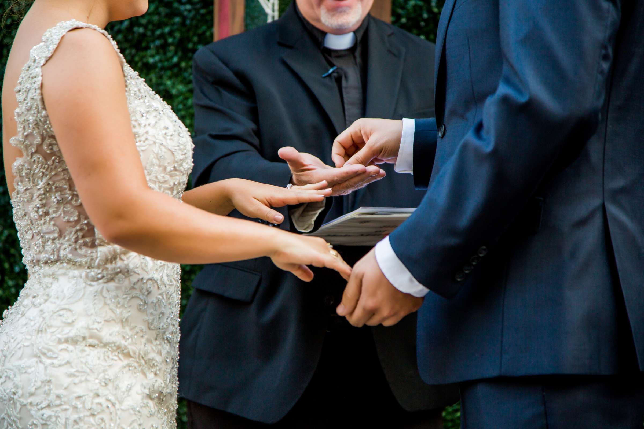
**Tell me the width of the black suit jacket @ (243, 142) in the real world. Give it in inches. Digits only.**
17.0

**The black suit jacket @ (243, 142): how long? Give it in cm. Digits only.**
80.4

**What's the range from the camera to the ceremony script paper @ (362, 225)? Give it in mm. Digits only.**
1485

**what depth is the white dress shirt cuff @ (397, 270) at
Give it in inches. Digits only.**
51.6

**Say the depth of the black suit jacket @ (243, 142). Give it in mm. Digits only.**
1898

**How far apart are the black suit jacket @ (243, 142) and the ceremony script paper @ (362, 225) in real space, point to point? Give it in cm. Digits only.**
48.9

